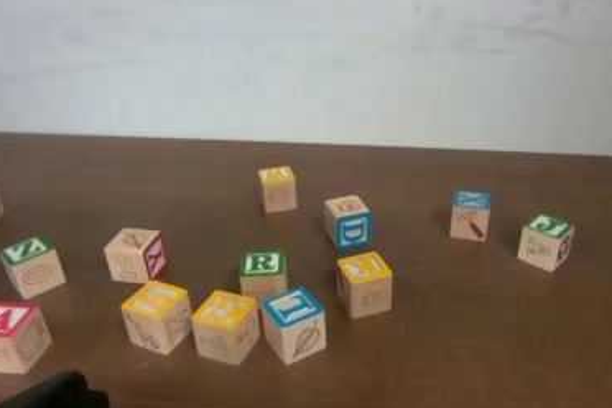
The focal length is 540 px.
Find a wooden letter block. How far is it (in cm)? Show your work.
Location: (224, 316)
Opposite edges: (219, 361), (233, 295)
Apparent size = √((233 - 219)² + (361 - 295)²) = 67 px
Actual size ≈ 4.2 cm
Distance from the camera = focal length × actual size / apparent size = 540 × 4.2 / 67 = 33.9 cm
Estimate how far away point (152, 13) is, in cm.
59.6
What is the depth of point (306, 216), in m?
0.499
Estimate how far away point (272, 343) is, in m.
0.340
